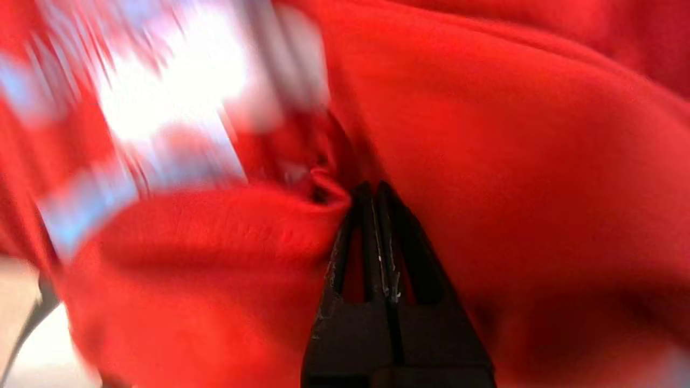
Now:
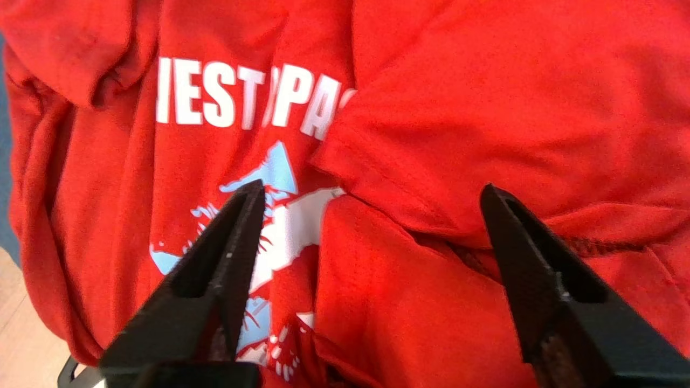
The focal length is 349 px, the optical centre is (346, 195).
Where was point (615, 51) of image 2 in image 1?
out of view
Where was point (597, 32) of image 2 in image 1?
out of view
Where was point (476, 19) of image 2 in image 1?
out of view
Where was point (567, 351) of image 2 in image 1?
on the gripper
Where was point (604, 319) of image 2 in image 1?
on the gripper
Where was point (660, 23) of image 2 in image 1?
out of view
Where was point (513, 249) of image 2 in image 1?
on the gripper
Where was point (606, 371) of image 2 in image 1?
on the gripper
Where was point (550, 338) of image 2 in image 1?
on the gripper
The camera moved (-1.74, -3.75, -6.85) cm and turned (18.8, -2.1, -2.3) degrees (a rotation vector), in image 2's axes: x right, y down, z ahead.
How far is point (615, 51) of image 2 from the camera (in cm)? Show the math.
In image 1: out of view, so can't triangulate
Depth: about 13.8 cm
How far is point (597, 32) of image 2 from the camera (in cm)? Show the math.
In image 1: out of view, so can't triangulate
Depth: about 13.8 cm
